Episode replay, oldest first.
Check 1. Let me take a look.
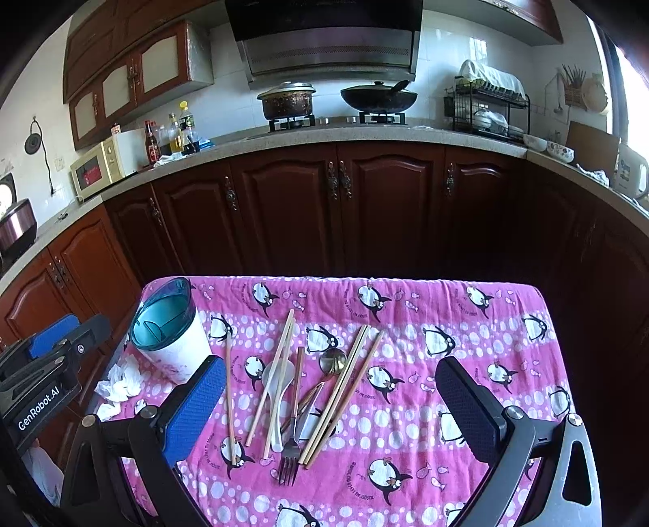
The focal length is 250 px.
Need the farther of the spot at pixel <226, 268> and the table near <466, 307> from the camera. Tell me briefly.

The spot at pixel <226, 268> is farther.

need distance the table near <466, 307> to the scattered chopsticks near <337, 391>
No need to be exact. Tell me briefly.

Straight line: 250 millimetres.

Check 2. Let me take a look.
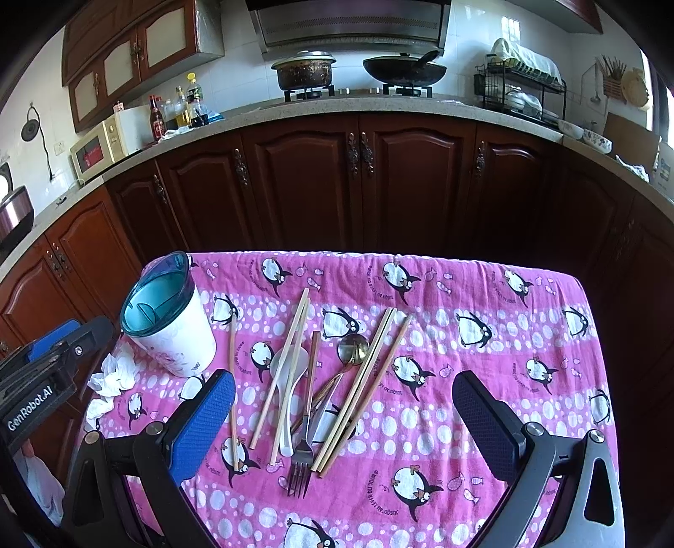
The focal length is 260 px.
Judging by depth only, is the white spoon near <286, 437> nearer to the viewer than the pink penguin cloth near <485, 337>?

Yes

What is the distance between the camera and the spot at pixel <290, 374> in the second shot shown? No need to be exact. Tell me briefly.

Roughly 298 millimetres.

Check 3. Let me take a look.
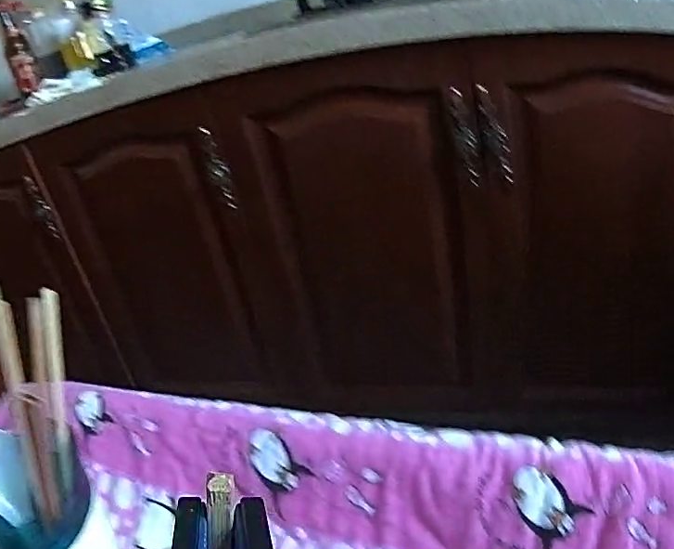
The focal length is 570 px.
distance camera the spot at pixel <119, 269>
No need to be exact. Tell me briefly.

Around 1081 millimetres.

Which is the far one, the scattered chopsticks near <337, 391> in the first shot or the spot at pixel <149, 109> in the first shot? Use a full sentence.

The spot at pixel <149, 109> in the first shot sits farther back.

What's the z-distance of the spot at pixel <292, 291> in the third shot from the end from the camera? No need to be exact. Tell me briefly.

It's roughly 432 millimetres from the lens.

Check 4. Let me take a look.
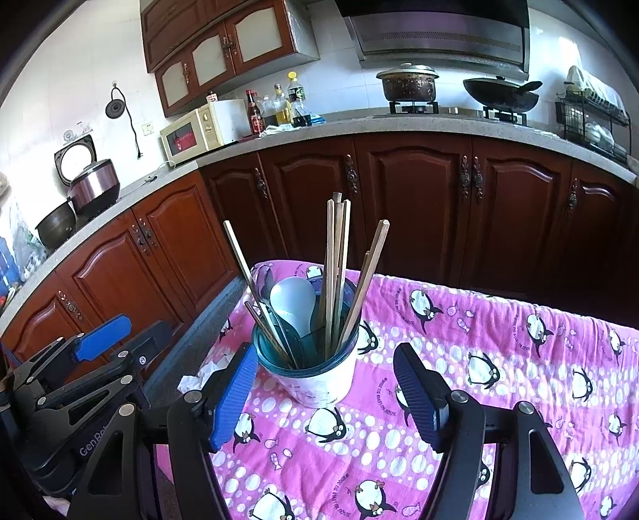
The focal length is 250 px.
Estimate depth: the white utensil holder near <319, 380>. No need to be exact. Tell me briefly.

Estimated at 227 millimetres.

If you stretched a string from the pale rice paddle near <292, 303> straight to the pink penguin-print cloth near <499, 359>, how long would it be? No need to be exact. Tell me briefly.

I'd say 302 millimetres.

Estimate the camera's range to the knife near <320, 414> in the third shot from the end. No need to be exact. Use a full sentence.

The camera is 274 millimetres from the knife near <320, 414> in the third shot from the end.

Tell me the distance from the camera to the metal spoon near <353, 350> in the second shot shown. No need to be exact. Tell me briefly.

Looks like 325 millimetres.

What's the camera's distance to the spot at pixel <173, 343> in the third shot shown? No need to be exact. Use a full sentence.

The spot at pixel <173, 343> in the third shot shown sits about 1155 millimetres away.

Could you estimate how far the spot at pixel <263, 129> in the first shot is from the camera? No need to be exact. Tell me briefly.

1146 millimetres.

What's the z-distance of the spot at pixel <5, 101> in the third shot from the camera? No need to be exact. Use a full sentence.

The camera is 1336 millimetres from the spot at pixel <5, 101> in the third shot.

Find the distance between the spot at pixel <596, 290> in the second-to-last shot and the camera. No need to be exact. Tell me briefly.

It's about 868 millimetres away.

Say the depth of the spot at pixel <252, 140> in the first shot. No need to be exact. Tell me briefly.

Somewhere near 733 millimetres.

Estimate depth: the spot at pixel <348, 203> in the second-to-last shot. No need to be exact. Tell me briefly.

Looks like 907 millimetres.

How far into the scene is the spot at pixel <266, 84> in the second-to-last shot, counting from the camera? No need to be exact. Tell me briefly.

830 millimetres from the camera.

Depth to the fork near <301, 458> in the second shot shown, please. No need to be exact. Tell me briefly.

Roughly 237 millimetres from the viewpoint.

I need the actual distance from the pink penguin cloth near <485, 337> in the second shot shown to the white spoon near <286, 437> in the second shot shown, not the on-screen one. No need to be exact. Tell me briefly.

Roughly 287 millimetres in a straight line.

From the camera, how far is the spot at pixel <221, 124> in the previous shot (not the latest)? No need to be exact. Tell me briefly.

Looks like 878 millimetres.

